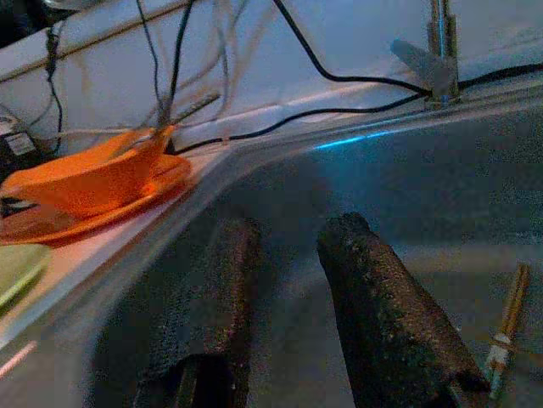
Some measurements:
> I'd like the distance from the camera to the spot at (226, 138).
approx. 506 mm
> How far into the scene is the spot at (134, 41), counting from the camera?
approx. 475 mm
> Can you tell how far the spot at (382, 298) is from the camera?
approx. 65 mm
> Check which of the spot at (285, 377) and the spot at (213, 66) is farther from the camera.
the spot at (213, 66)
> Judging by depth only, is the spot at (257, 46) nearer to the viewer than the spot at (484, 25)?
nope
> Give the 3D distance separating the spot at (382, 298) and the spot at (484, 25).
approx. 426 mm
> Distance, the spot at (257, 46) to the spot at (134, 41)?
approx. 183 mm
